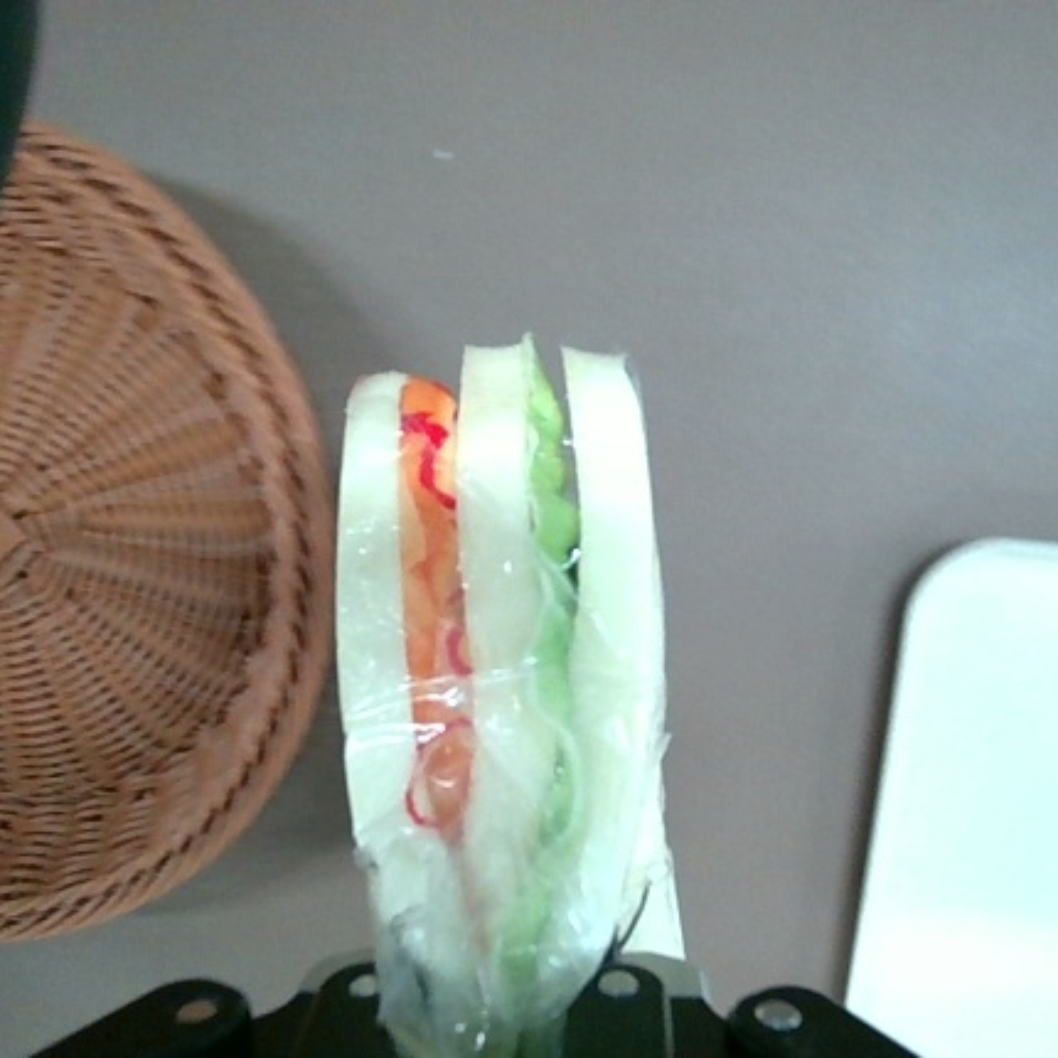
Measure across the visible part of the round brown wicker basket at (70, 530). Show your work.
Actual span ≈ 26.9 cm
Edges: (67, 136), (67, 928)
Span in the image = 928 - 136 = 792 px
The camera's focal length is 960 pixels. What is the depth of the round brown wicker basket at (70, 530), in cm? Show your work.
Distance from the camera = focal length × actual span / span in the image = 960 × 26.9 / 792 = 32.6 cm
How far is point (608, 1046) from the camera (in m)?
0.10
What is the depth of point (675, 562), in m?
0.37
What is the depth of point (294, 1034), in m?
0.11
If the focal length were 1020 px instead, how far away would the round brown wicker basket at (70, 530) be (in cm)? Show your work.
Distance from the camera = focal length × actual span / span in the image = 1020 × 26.9 / 792 = 34.6 cm
